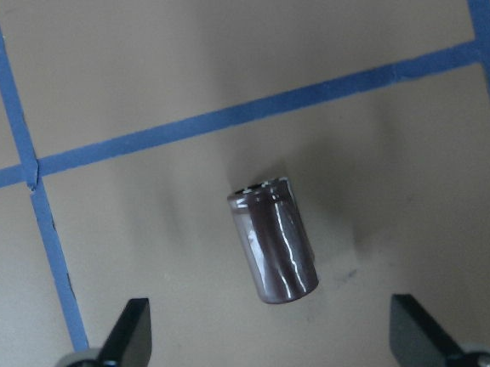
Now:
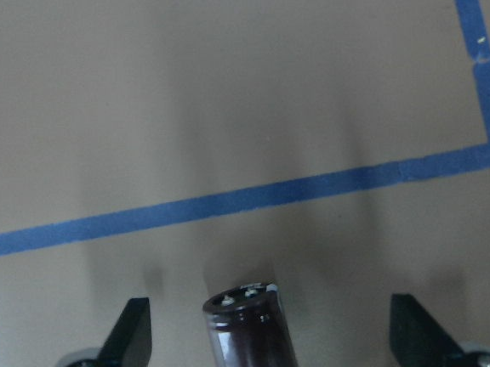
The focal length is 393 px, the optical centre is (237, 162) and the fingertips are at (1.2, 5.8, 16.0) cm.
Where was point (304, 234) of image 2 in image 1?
[310, 135]
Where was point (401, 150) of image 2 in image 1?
[394, 54]
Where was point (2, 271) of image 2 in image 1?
[62, 184]
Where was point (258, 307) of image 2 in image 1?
[271, 192]
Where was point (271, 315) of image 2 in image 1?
[283, 199]
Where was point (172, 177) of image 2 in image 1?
[194, 95]
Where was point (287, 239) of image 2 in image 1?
[296, 141]
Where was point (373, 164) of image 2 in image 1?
[369, 68]
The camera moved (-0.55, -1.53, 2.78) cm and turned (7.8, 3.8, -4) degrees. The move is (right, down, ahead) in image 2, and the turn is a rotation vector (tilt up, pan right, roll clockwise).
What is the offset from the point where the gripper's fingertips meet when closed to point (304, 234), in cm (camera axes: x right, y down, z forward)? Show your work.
In image 1: (310, 135)
Lens distortion: small
With the camera's turn undone = (310, 135) rotated by (-7.8, -3.8, 4) degrees = (283, 193)
Disparity in y = 193 - 234 = -41 px
Pixels from centre = 193 - 162 = 31 px
Depth = (focal length * move down - pixels from centre * move ahead) / disparity = (393 * (-1.53) - 31 * 2.78) / (-41) = (-601.29 - 86.18) / (-41) = -687.47 / (-41) = 16.8 cm
Right of the camera = (x - centre x) * depth / focal length = (304 - 237) * 16.8 / 393 = 2.9 cm
Down from the camera = (y - centre y) * depth / focal length = (234 - 162) * 16.8 / 393 = 3.1 cm
From the fingertips = (right, down, depth) - fingertips = (2.9, 3.1, 16.8) - (1.2, 5.8, 16.0) = (1.7, -2.7, 0.8) cm
Would the fingertips close on that exact spot? no
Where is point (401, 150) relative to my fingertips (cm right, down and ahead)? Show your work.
In image 1: (394, 54)
Lens distortion: small
With the camera's turn undone = (394, 54) rotated by (-7.8, -3.8, 4) degrees = (366, 121)
Disparity in x = 366 - 401 = -35 px
Pixels from centre = 366 - 237 = 129 px
Depth = (focal length * move right - pixels from centre * move ahead) / disparity = (393 * (-0.55) - 129 * 2.78) / (-35) = (-216.15 - 358.62) / (-35) = -574.77 / (-35) = 16.4 cm
Right of the camera = (x - centre x) * depth / focal length = (401 - 237) * 16.4 / 393 = 6.8 cm
Down from the camera = (y - centre y) * depth / focal length = (150 - 162) * 16.4 / 393 = -0.5 cm
From the fingertips = (right, down, depth) - fingertips = (6.8, -0.5, 16.4) - (1.2, 5.8, 16.0) = (5.6, -6.3, 0.4) cm
Would the fingertips close on that exact spot? no
